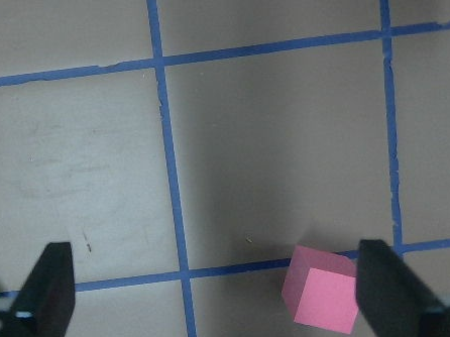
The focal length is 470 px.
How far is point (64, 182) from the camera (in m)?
0.51
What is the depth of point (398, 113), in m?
0.50
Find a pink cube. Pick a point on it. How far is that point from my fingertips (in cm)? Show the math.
Where the fingertips would meet: at (214, 250), depth ≈ 15.9 cm
Pink cube: at (321, 277), depth ≈ 46.5 cm
Ahead = object depth − fingertip depth = 46.5 − 15.9 = 30.6 cm
Right of the fingertips ≈ 12.7 cm
Down from the fingertips ≈ 10.2 cm
Distance = √(ahead² + right² + down²) = √(30.6² + 12.7² + 10.2²) = 34.7 cm
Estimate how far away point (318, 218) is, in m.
0.52
